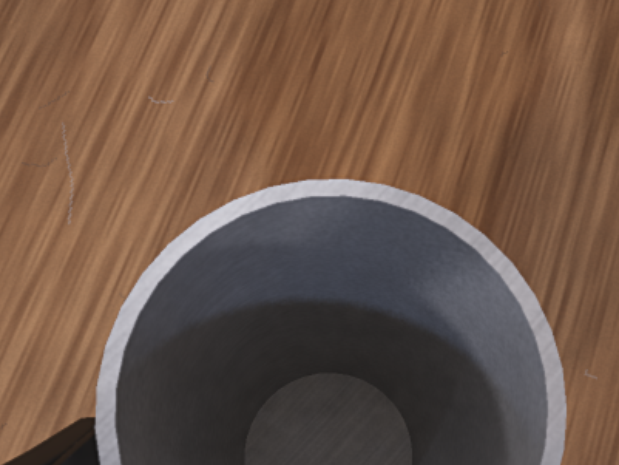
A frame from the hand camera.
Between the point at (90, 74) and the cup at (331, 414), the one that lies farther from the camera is the point at (90, 74).
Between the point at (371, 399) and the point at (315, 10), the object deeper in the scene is the point at (315, 10).
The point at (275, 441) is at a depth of 0.24 m.
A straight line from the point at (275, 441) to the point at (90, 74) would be 0.13 m long.
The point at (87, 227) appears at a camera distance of 0.27 m.
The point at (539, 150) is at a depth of 0.28 m.
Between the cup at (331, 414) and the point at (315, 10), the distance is 0.13 m.
